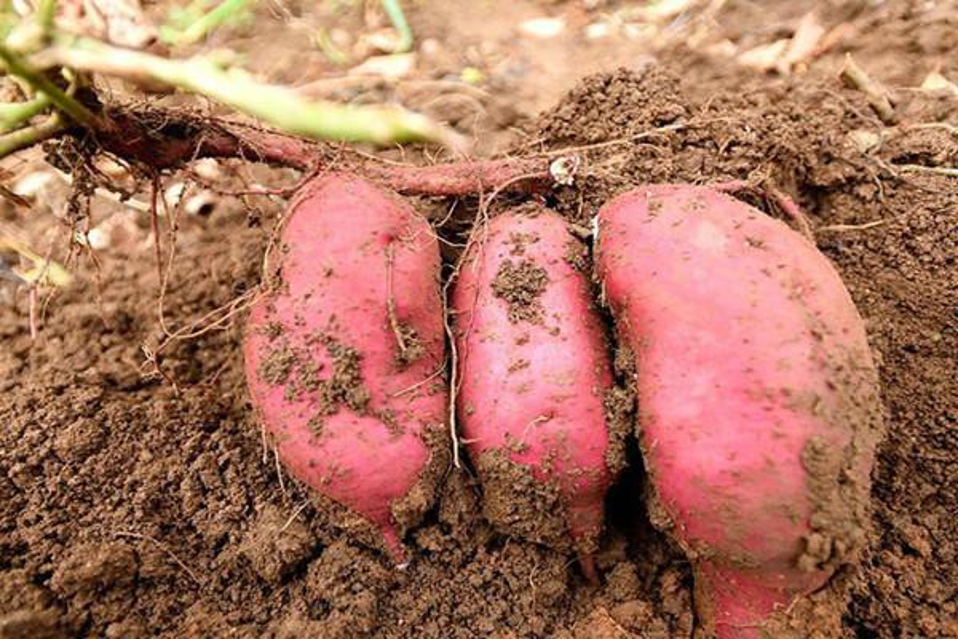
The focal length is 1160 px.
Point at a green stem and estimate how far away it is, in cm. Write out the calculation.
Pixel: (254, 95)
Edges: (47, 50), (462, 146)
Apparent size = √((462 - 47)² + (146 - 50)²) = 426 px
Actual size ≈ 13.9 cm
Depth = focal length · actual size / apparent size = 1160 · 13.9 / 426 = 37.8 cm
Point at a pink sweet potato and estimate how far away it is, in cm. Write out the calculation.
Pixel: (741, 396)
Edges: (690, 189), (786, 620)
Apparent size = √((786 - 690)² + (620 - 189)²) = 442 px
Actual size ≈ 16.7 cm
Depth = focal length · actual size / apparent size = 1160 · 16.7 / 442 = 43.8 cm
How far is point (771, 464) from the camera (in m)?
0.423
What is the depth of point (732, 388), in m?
0.432
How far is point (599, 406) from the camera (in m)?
0.462
